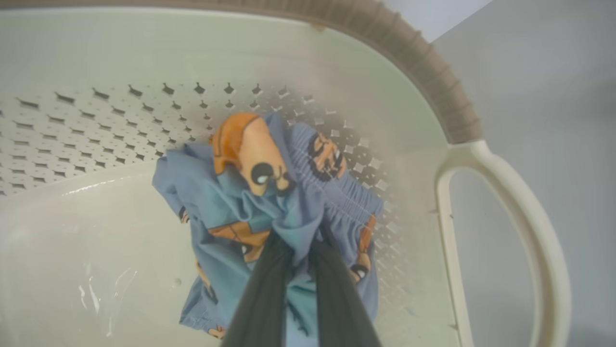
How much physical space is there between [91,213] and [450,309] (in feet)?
0.787

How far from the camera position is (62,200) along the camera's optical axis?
163 millimetres

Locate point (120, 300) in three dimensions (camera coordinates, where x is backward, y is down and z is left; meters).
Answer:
(-0.178, 0.089, 0.145)

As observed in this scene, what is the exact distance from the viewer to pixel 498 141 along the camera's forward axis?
1.054 feet

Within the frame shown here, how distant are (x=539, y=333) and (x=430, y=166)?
7.6 cm

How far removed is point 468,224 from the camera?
0.301 m

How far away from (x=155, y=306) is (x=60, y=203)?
0.104 metres

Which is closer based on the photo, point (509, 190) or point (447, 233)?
point (509, 190)

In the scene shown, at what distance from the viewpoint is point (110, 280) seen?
0.578 ft

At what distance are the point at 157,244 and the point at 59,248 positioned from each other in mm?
66

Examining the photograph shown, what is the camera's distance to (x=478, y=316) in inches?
12.02

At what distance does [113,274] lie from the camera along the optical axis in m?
0.177

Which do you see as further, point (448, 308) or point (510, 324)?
point (510, 324)

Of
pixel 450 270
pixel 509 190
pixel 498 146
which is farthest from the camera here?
pixel 498 146

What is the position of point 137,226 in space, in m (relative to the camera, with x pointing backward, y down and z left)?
(-0.183, 0.032, 0.133)

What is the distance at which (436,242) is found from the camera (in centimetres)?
11.0

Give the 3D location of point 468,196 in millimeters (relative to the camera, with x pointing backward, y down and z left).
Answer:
(-300, 15, -210)

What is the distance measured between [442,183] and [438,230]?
0.073 feet

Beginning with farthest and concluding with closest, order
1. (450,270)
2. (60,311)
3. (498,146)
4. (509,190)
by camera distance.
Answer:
(498,146), (60,311), (450,270), (509,190)

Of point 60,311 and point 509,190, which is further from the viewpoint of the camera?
point 60,311

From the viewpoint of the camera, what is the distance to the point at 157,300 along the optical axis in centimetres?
18.6

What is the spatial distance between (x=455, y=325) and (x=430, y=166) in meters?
0.074

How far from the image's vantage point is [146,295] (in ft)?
0.604
